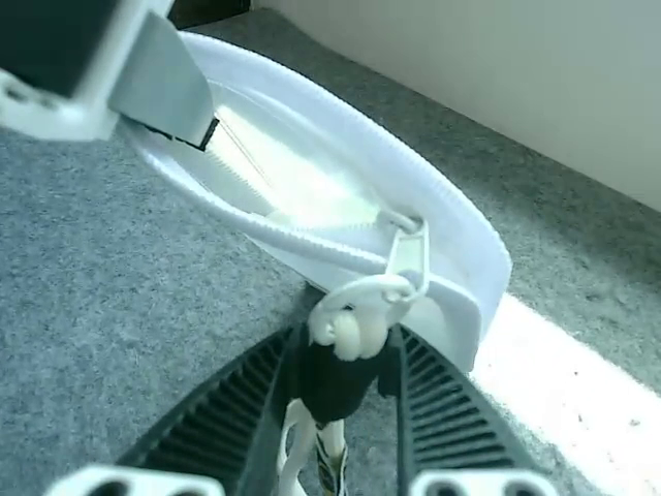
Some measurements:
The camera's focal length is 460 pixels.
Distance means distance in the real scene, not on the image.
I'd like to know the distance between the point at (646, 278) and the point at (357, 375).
0.317m
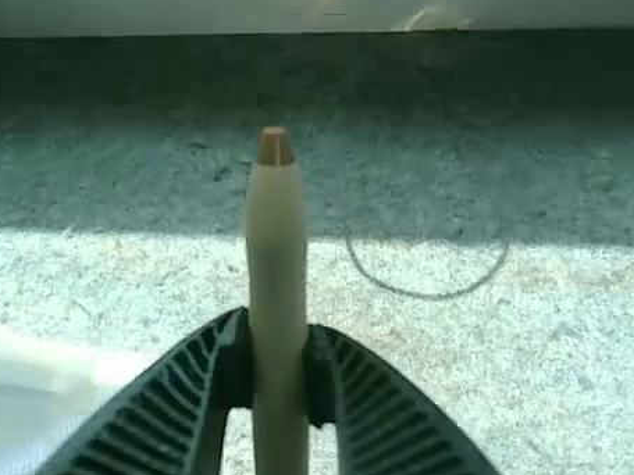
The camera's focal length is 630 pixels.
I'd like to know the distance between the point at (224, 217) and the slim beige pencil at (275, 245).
0.261m
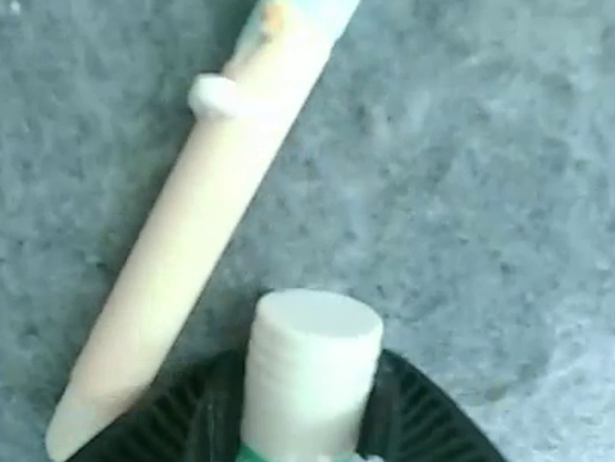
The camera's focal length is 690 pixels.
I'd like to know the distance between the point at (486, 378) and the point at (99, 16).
0.083m
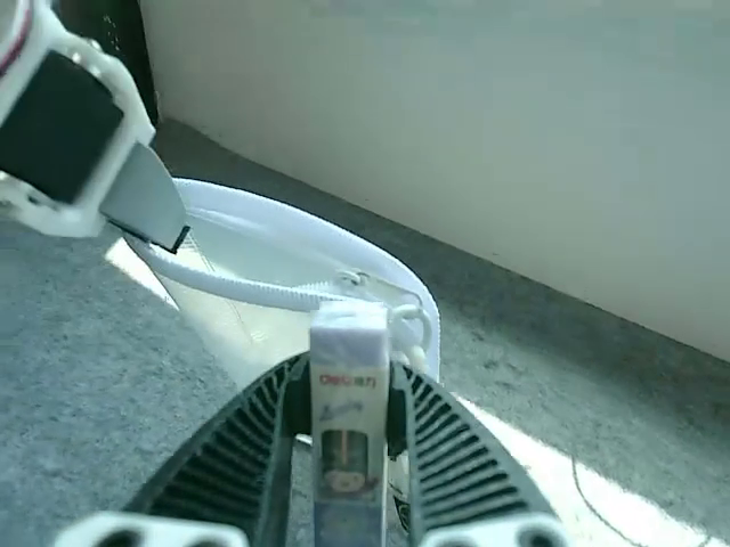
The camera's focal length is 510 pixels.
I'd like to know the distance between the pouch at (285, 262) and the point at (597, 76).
0.325m
